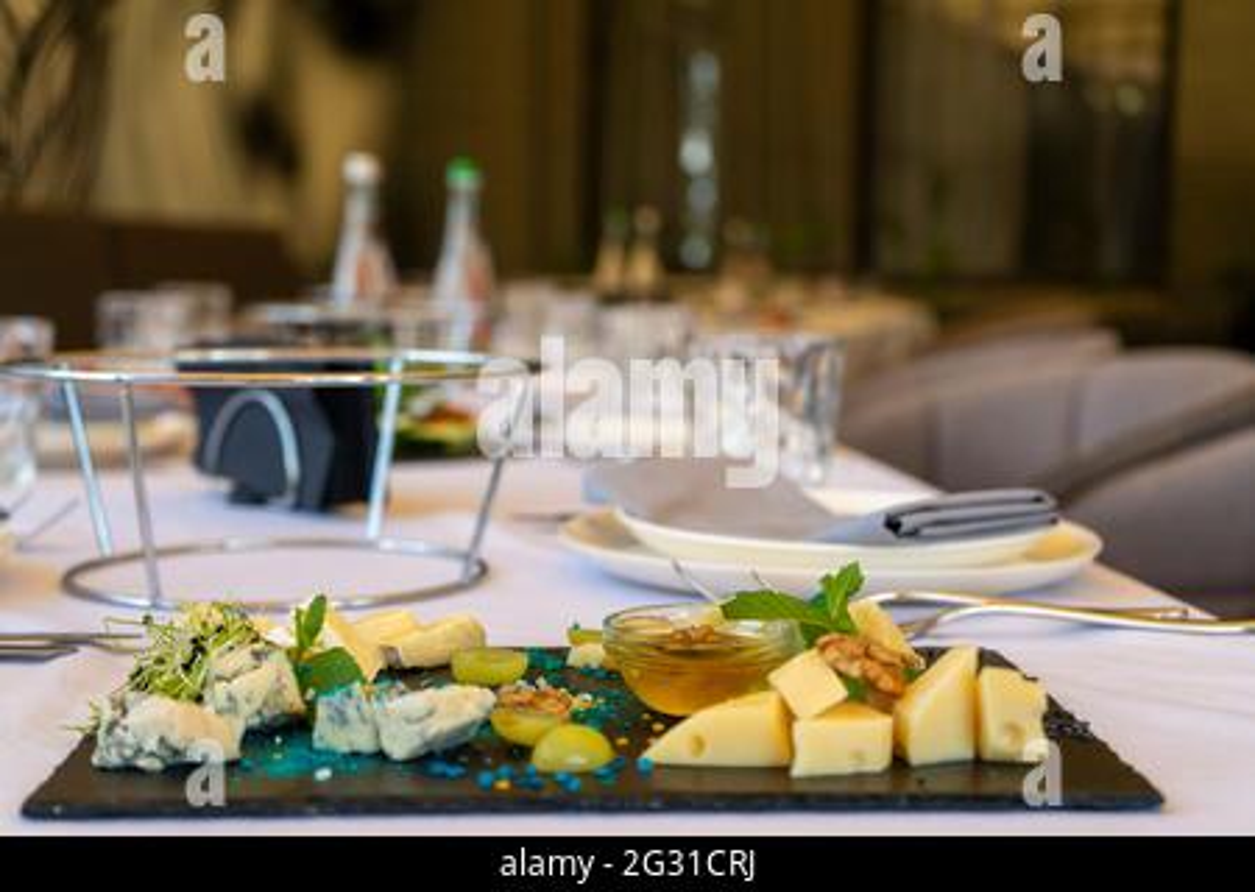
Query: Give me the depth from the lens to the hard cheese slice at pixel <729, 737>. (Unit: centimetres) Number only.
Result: 83.6
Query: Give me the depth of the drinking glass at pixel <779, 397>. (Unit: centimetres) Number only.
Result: 152.5
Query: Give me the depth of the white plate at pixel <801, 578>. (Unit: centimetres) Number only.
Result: 111.5
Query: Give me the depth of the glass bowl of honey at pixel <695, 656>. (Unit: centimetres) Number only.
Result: 88.4
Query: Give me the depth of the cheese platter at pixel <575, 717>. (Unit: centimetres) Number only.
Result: 88.5
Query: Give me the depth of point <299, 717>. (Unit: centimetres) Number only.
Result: 87.4
